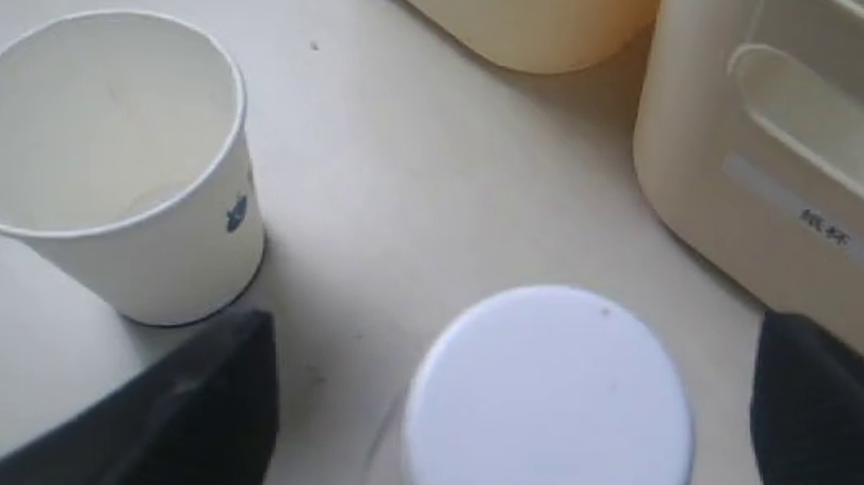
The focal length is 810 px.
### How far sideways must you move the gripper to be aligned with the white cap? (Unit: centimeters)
Right by 0.3 cm.

